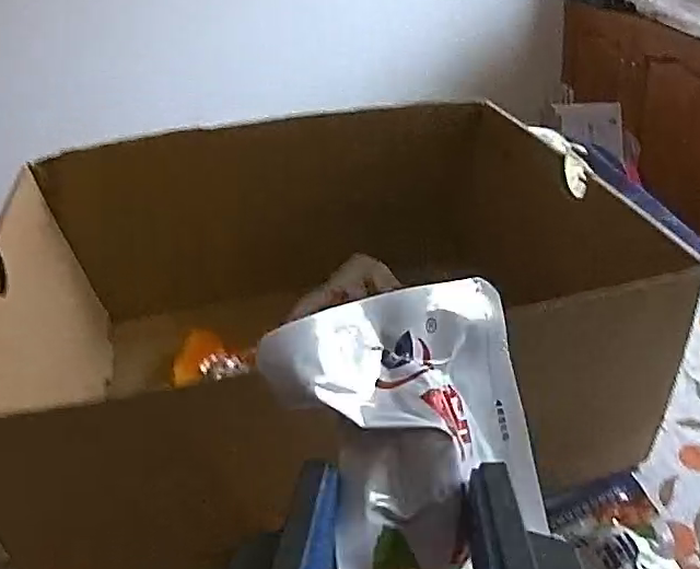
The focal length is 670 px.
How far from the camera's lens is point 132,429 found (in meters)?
0.209

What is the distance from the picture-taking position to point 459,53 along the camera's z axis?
6.869ft

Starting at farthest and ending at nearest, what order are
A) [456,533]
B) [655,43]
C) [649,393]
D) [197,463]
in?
1. [655,43]
2. [649,393]
3. [197,463]
4. [456,533]

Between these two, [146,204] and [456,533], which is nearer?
[456,533]

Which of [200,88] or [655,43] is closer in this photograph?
[655,43]

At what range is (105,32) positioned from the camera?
1766 millimetres

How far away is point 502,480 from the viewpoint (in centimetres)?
10.8

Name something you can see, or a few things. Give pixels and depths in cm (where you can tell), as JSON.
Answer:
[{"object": "white-and-red snack pouch", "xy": [416, 401], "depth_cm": 12.5}, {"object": "open cardboard box", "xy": [306, 461]}]

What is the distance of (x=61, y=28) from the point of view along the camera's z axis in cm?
172.0

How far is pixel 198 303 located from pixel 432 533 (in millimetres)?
361

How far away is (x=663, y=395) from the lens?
0.945 feet

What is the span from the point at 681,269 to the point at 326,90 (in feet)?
6.226

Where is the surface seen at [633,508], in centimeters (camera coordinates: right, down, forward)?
(13.0, 10.3, 27.7)

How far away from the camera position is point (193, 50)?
187.4 cm

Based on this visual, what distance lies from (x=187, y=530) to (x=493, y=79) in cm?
215.7

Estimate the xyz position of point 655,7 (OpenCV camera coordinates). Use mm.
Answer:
(852, -804, 1657)

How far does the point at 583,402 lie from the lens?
10.56 inches

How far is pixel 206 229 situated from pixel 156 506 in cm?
23.1
